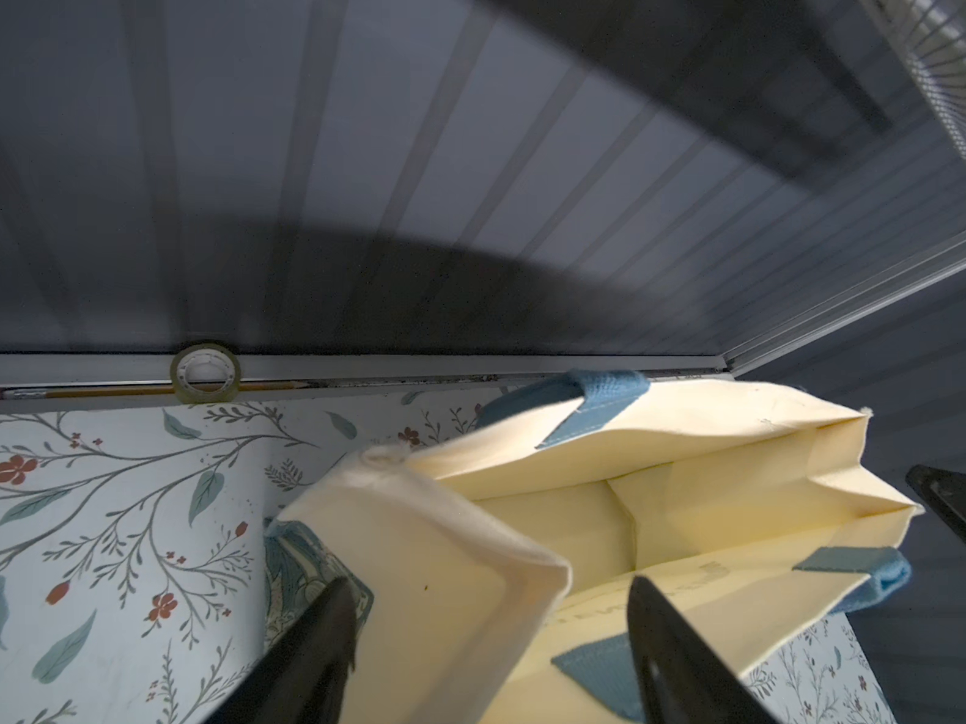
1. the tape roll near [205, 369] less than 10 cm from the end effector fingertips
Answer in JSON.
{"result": false}
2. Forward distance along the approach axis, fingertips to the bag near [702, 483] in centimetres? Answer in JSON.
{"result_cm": 19.2}
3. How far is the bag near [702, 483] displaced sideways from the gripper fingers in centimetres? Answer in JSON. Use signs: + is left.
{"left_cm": -17.2}
